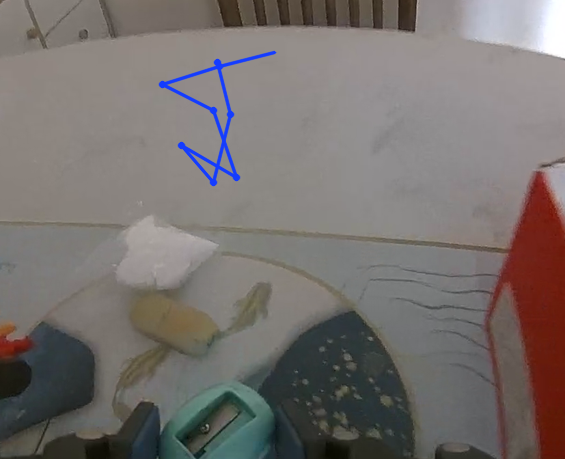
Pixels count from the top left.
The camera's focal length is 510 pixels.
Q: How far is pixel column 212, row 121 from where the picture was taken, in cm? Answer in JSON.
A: {"result_cm": 39.8}
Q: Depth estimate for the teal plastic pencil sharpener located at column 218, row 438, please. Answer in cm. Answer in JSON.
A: {"result_cm": 12.0}
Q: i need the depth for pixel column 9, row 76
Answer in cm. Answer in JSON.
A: {"result_cm": 52.1}
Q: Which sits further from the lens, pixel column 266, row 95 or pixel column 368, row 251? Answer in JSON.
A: {"result": "pixel column 266, row 95"}
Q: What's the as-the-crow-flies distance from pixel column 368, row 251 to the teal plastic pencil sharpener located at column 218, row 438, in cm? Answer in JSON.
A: {"result_cm": 19.1}
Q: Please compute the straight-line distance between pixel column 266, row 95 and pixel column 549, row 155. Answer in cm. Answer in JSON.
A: {"result_cm": 23.0}
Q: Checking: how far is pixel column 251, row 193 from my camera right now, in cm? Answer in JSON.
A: {"result_cm": 33.6}
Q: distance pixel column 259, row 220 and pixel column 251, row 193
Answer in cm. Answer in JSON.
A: {"result_cm": 2.6}
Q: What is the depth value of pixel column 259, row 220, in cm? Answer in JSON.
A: {"result_cm": 31.9}
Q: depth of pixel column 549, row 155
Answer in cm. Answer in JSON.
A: {"result_cm": 34.3}
